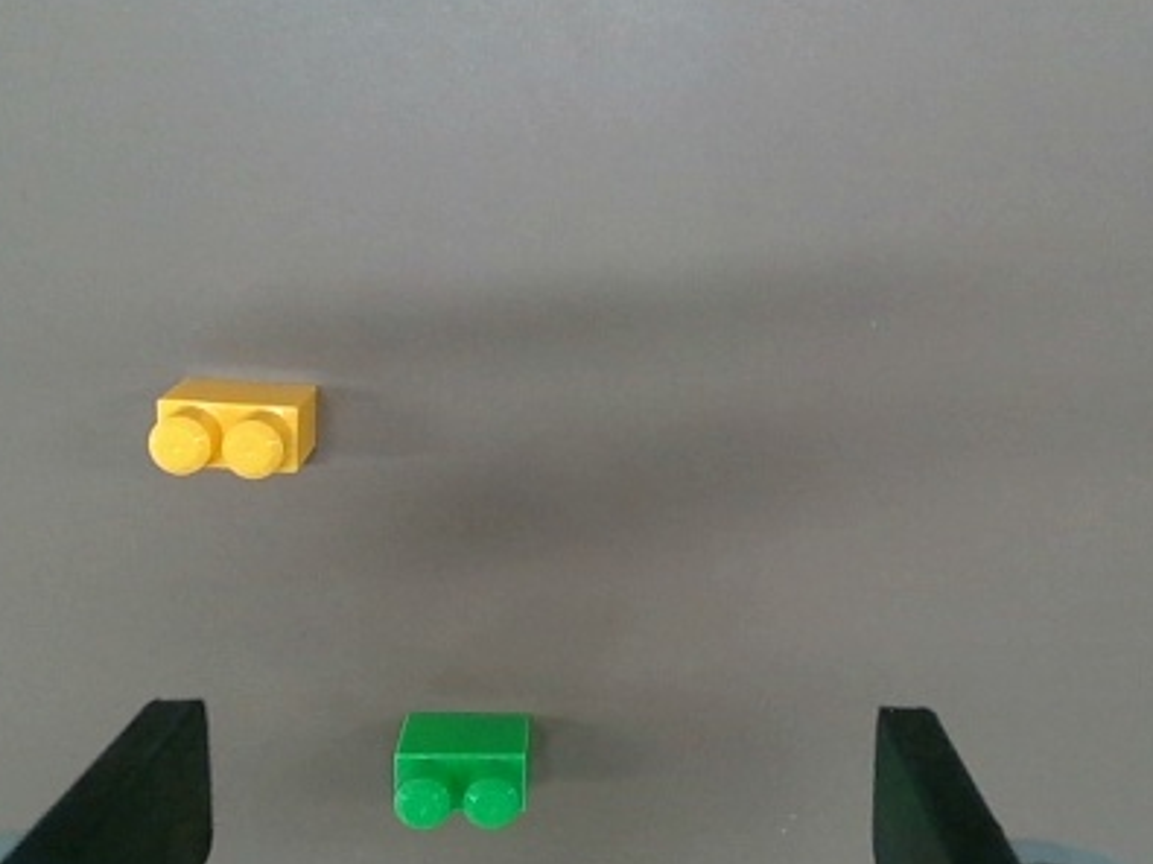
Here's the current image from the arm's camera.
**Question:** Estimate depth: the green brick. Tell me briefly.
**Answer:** I'd estimate 53.6cm.

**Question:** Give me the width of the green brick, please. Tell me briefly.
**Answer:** 6.2cm, roughly.

